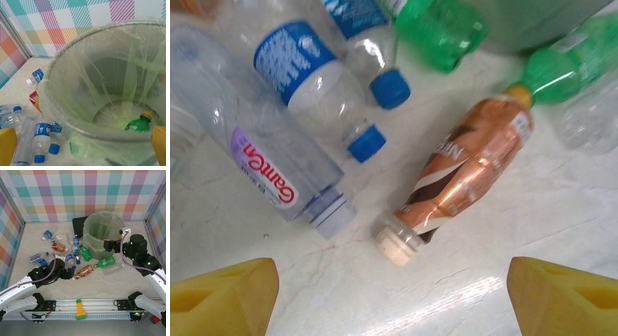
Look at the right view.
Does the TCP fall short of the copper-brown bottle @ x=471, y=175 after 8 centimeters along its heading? Yes
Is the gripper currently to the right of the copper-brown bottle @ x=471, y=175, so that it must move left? No
